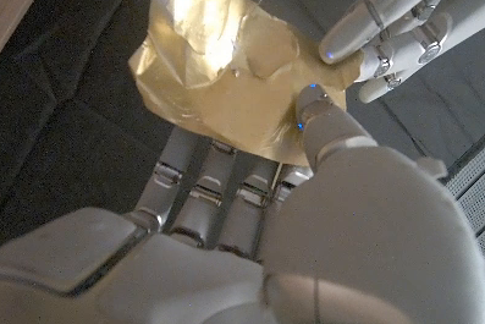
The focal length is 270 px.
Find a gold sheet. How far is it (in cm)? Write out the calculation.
Pixel: (224, 62)
Endpoints: (192, 130), (266, 14)
Size in pixels = √((266 - 192)² + (130 - 14)²) = 138 px
Physical size ≈ 6.6 cm
Distance from the camera = focal length × physical size / size in pixels = 270 × 6.6 / 138 = 12.9 cm
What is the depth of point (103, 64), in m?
0.485
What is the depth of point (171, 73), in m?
0.122
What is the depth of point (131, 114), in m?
0.522
